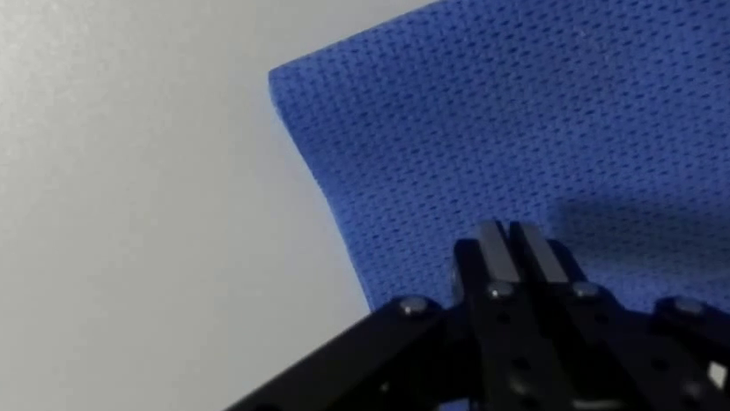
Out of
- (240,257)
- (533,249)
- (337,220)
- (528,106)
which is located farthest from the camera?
(240,257)

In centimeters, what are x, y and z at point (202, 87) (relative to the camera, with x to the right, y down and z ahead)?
(-5.0, -3.6, 20.2)

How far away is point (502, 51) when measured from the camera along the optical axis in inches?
6.67

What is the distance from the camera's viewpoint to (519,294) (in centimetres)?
12.7

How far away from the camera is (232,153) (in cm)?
20.8

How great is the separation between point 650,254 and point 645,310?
0.072ft

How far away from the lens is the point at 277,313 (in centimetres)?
22.7

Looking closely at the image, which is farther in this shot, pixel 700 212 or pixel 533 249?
pixel 700 212

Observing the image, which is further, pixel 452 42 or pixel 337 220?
pixel 337 220

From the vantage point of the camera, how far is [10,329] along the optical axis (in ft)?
0.78

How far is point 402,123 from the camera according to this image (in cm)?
17.9

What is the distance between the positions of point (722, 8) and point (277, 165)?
0.13m

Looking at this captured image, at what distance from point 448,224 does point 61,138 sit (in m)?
0.13

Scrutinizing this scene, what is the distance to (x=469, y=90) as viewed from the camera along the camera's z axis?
174mm

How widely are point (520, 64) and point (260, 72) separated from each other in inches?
3.11

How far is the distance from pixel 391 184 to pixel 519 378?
0.331 feet

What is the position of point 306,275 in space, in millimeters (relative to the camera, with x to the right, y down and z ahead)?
(-20, 24, 221)

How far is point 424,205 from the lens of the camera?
0.625ft

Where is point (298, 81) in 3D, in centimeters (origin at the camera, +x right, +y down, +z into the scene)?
(-1.8, -3.4, 17.5)

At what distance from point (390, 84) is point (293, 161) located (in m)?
0.05

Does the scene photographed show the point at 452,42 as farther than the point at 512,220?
No

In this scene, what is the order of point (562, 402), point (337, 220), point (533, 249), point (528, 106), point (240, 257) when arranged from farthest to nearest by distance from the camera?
point (240, 257) > point (337, 220) > point (528, 106) > point (533, 249) > point (562, 402)

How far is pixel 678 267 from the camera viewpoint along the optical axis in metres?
0.19
